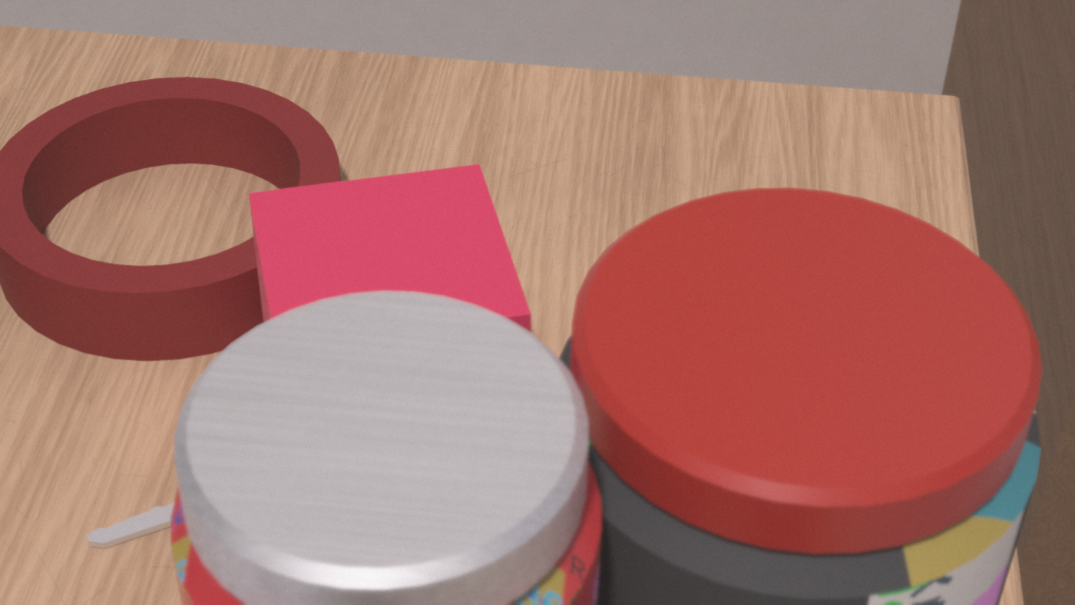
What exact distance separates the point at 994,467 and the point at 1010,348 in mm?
24

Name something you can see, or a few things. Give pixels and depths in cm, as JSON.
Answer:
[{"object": "jar", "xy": [804, 407], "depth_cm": 28.4}]

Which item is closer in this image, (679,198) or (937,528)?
(937,528)

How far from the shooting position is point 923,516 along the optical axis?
0.277 metres

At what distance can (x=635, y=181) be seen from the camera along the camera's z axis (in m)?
0.530

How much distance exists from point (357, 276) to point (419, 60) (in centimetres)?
18.5

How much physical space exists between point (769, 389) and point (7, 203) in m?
0.267

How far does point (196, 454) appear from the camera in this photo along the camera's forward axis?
0.254m

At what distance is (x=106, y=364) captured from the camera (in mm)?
466

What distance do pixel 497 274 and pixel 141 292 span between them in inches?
4.02

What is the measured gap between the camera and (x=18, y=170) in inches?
19.25

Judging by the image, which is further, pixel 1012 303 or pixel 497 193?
pixel 497 193

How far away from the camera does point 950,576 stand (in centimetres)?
28.6

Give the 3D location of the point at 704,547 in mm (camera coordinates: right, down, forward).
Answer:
(27, 39, 284)

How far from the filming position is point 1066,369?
137.5 cm

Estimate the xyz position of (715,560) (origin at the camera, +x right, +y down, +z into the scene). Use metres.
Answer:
(0.029, 0.041, 0.283)

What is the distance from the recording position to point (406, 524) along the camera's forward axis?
244 mm

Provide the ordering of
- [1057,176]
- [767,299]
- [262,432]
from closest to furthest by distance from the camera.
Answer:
[262,432], [767,299], [1057,176]
